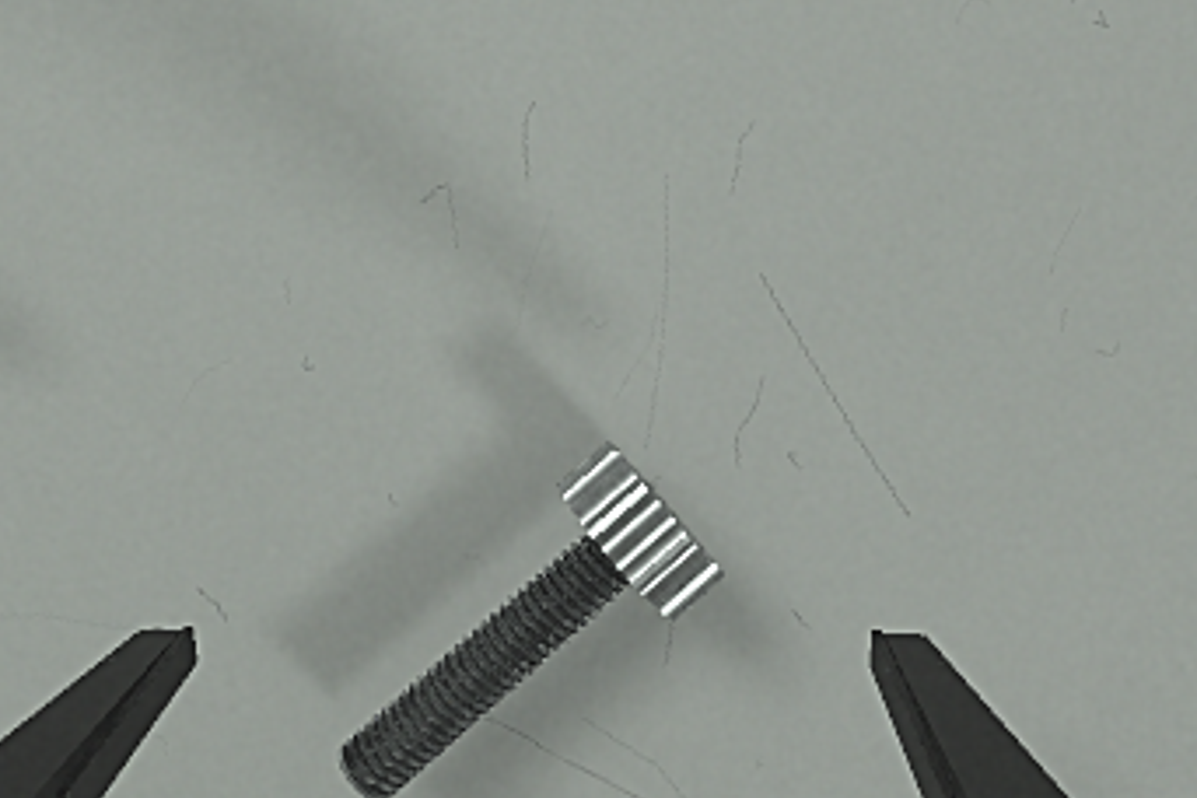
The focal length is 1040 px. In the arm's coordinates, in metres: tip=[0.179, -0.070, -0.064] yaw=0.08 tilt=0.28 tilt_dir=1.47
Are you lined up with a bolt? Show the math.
Bolt: pixel (537, 621)
Where the gripper would land: (538, 602)
Gap right in the image ≈ 0.000 m
Gap up in the image ≈ -0.002 m
Image right, in the arm's axes = (cos(yaw), sin(yaw)) = (cos(0.08), sin(0.08)) = (0.997, 0.080)
Image up, in the arm's axes = (-sin(yaw), cos(yaw)) = (-0.080, 0.997)
Move = gap right · image right + gap up · image up = 0.000 · (0.997, 0.080) + (-0.002) · (-0.080, 0.997) = (0.000, -0.002) m
New position = tip + move = (0.179, -0.070) + (0.000, -0.002) = (0.179, -0.072) m
Distance to move = √(0.000² + (-0.002)²) = 0.002 m
Lined up (within 0.02 m)? 0.002 < 0.02, so yes
